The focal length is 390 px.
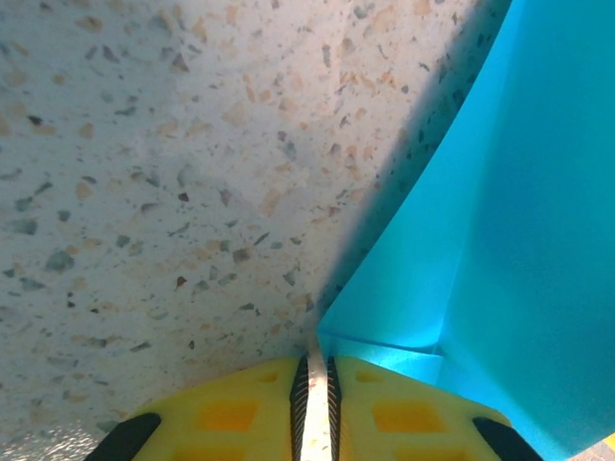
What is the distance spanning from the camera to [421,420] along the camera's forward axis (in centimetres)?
6.7

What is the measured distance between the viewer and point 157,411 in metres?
0.064

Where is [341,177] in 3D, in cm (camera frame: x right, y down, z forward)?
(0.7, -1.1, 7.8)

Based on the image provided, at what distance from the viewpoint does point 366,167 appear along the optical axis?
0.080m

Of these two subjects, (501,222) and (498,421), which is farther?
(501,222)

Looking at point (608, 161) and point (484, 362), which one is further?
point (484, 362)

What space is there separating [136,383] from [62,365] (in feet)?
0.044

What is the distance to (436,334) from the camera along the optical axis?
107 mm

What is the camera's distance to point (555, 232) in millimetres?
82

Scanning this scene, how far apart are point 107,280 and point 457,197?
7.6cm

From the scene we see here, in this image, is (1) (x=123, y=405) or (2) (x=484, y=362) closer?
(1) (x=123, y=405)

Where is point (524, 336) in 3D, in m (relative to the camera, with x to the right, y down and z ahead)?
(0.051, 0.025, 0.090)

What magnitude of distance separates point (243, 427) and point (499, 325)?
0.212ft

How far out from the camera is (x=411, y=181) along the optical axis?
88 millimetres

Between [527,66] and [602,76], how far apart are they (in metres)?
0.014

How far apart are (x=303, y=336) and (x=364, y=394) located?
2.3 cm

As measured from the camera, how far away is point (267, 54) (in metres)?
0.063

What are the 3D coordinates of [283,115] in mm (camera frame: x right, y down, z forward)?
(-4, -20, 68)

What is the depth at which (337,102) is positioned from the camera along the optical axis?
0.072m

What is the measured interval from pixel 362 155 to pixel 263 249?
28mm

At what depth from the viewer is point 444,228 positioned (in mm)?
94
